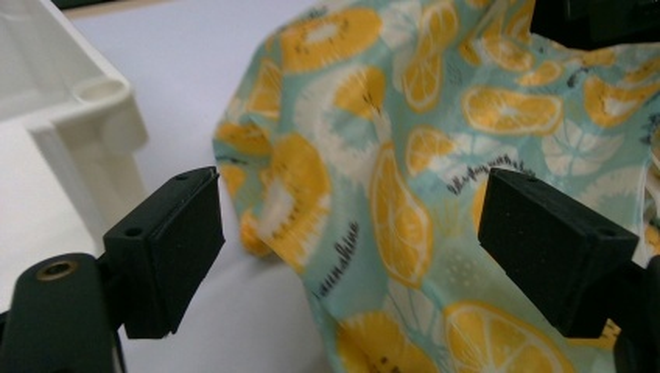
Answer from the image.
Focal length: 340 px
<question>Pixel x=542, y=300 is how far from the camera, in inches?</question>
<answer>3.1 inches</answer>
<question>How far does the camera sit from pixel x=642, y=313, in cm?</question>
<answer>6.1 centimeters</answer>
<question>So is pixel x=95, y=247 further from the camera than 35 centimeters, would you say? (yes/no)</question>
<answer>no</answer>
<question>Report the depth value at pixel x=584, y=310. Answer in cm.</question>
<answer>7.1 centimeters</answer>
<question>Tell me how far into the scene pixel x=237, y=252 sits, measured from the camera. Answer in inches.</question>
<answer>6.8 inches</answer>
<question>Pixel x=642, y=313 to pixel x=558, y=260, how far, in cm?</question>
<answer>1.6 centimeters</answer>
